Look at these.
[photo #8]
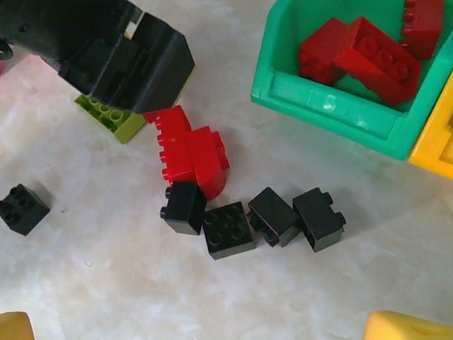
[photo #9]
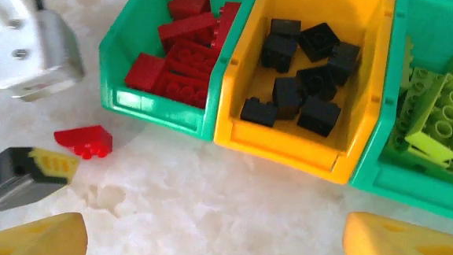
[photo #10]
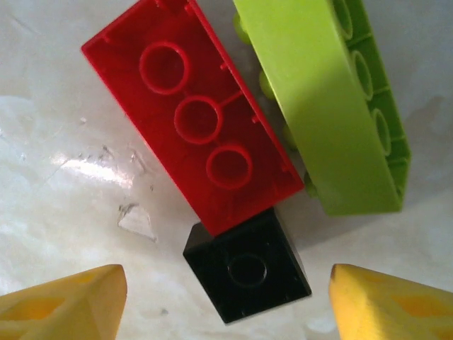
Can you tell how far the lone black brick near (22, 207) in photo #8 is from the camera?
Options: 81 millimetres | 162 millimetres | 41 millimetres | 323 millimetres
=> 323 millimetres
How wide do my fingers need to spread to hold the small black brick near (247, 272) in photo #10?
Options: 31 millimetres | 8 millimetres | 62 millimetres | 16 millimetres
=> 31 millimetres
